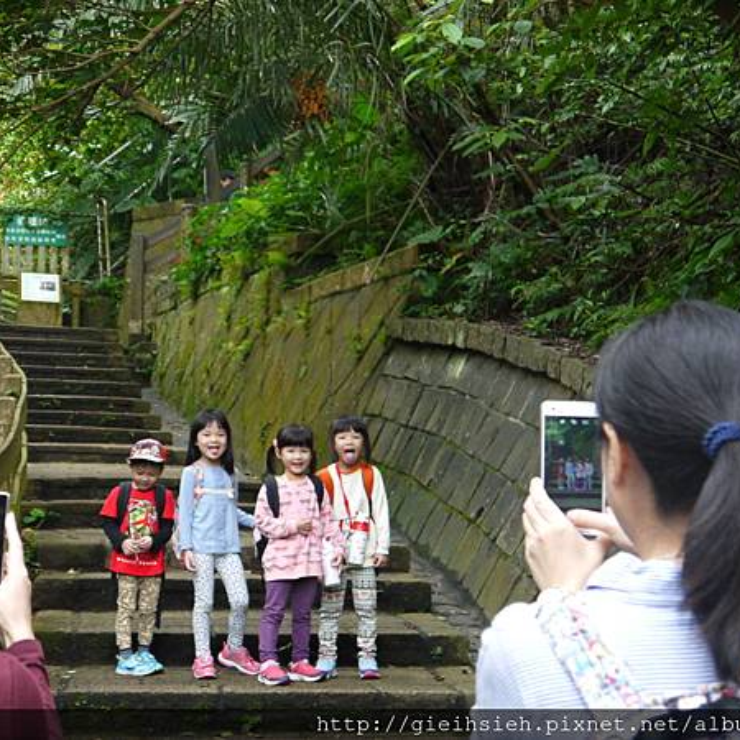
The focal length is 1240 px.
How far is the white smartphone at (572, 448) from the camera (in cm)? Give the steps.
Edges: (572, 400), (572, 509)
Actual size across the view ≈ 21.0 cm
Size in the image = 509 − 400 = 109 px
Depth = focal length × actual size / size in the image = 1240 × 21.0 / 109 = 238.9 cm
